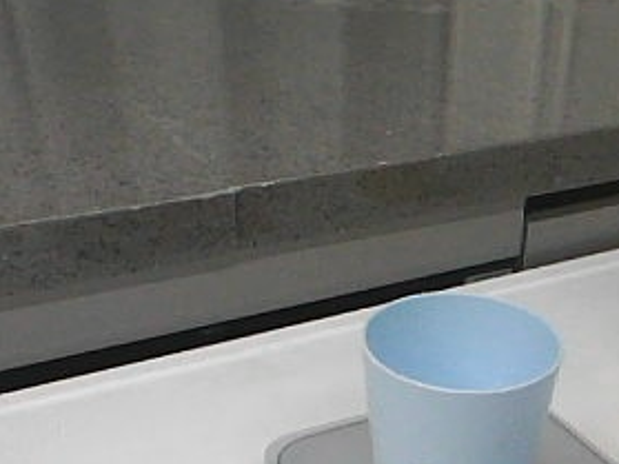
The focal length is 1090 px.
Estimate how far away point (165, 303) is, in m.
0.621
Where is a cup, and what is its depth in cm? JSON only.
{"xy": [462, 367], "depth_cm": 44.9}
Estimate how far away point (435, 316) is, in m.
0.441
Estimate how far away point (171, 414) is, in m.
0.573
